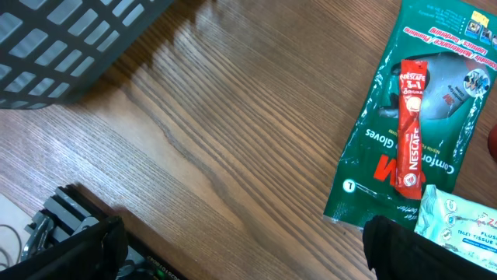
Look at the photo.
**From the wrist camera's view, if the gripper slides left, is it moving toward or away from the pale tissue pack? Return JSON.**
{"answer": "away from"}

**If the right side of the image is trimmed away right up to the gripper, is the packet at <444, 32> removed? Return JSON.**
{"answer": "yes"}

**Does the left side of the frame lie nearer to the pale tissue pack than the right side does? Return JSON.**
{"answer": "no"}

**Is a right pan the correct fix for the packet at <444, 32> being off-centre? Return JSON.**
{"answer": "yes"}

